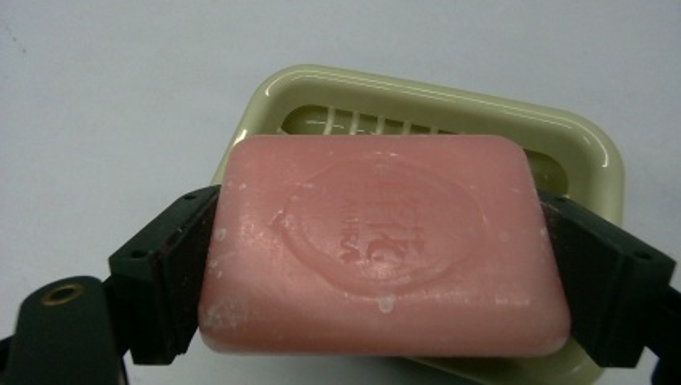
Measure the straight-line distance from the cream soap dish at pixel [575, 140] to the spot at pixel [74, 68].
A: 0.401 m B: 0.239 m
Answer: B
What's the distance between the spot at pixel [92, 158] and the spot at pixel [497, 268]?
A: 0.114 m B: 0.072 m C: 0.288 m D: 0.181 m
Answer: D
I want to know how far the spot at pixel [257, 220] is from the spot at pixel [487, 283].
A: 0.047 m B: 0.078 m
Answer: A
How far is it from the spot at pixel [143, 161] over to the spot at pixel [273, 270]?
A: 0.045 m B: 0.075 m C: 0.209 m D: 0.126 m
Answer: D
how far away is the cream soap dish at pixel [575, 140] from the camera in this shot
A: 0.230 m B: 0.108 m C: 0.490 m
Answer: B
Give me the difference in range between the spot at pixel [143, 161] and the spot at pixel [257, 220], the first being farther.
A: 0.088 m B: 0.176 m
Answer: A
